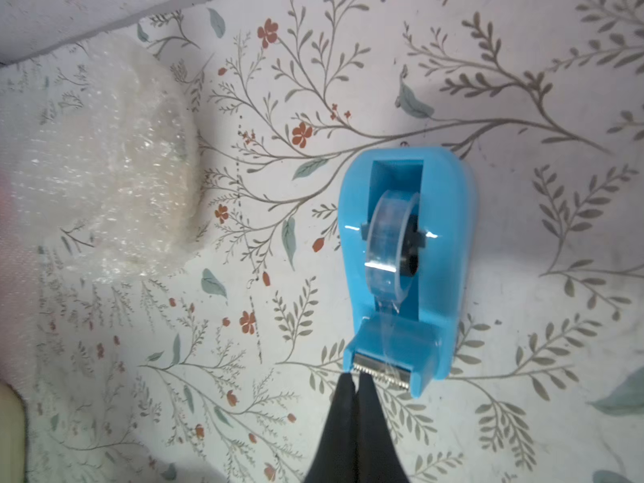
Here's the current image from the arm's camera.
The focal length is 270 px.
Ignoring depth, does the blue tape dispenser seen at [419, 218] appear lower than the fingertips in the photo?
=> No.
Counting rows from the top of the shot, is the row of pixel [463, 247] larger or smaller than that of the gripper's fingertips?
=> The row number is smaller for pixel [463, 247].
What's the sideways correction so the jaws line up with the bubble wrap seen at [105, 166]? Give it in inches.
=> 7 in left.
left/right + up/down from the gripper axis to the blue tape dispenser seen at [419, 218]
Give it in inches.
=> It's 1 in right and 2 in up.
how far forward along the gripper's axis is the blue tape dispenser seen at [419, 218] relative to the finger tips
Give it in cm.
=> Approximately 3 cm.
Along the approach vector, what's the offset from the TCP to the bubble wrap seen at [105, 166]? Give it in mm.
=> 131 mm more.
